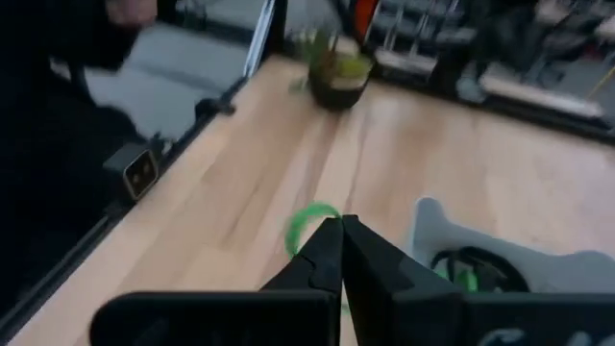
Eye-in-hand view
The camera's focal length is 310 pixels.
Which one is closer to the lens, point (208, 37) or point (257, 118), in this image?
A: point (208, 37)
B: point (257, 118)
B
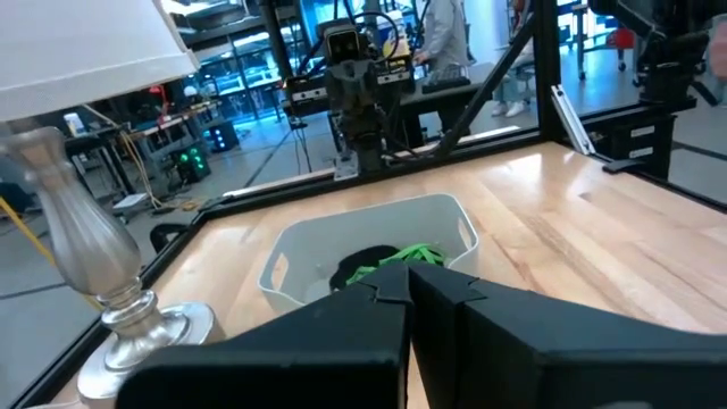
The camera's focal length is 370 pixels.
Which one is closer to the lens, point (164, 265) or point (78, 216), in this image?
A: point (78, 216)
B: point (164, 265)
A
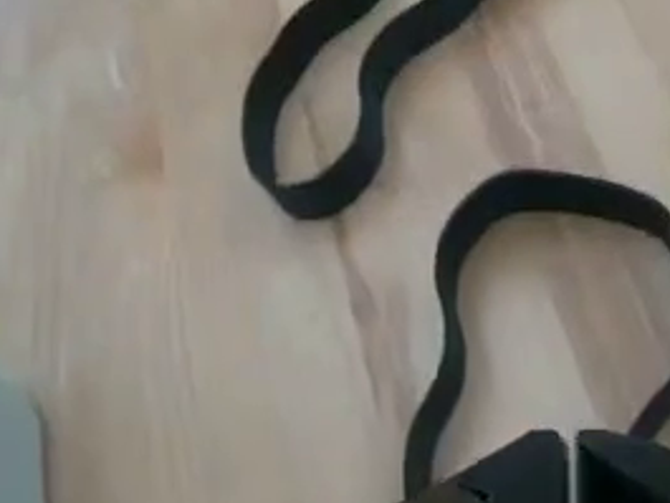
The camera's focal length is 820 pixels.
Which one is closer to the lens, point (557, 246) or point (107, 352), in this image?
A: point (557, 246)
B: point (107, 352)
A
